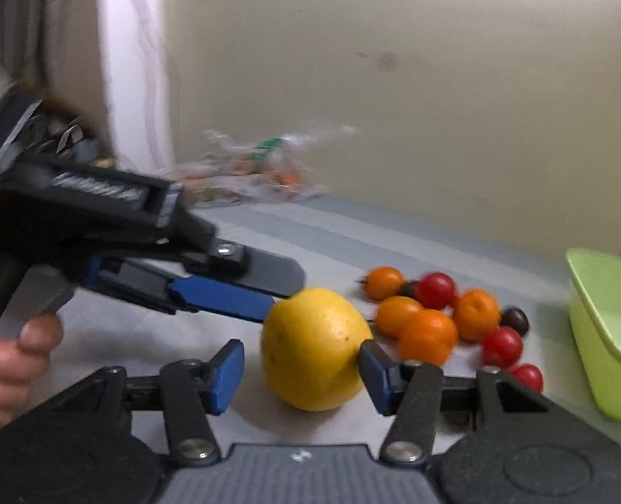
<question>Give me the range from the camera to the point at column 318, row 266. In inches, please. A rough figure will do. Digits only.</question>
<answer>13</answer>
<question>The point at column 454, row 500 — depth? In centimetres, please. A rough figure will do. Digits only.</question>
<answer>4</answer>
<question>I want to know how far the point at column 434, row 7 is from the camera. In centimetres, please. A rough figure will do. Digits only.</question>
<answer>33</answer>
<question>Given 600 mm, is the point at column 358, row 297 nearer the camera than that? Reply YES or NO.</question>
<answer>YES.</answer>
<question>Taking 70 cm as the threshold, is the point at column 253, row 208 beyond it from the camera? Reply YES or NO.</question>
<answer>NO.</answer>
